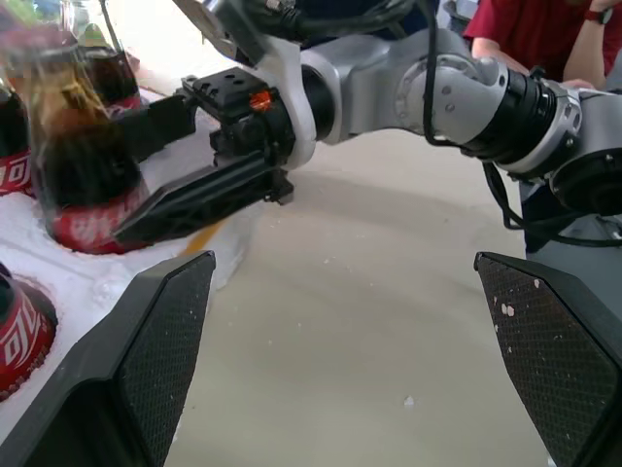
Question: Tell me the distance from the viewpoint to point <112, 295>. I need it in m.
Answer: 0.170 meters, roughly.

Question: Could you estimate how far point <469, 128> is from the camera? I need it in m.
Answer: About 0.246 meters from the camera.

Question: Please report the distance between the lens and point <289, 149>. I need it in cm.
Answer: About 20.8 centimeters.

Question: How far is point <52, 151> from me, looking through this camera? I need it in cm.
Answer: Approximately 17.4 centimeters.

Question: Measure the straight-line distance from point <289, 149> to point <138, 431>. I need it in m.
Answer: Roughly 0.167 meters.

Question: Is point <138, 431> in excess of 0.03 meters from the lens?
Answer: yep

